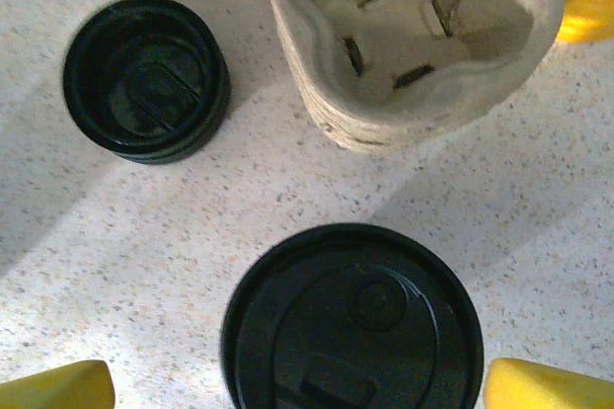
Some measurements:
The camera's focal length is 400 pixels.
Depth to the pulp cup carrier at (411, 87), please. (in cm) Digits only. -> 16.6
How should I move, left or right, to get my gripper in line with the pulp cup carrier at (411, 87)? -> right
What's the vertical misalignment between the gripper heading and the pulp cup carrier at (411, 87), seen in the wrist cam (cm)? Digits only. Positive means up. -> 5.4
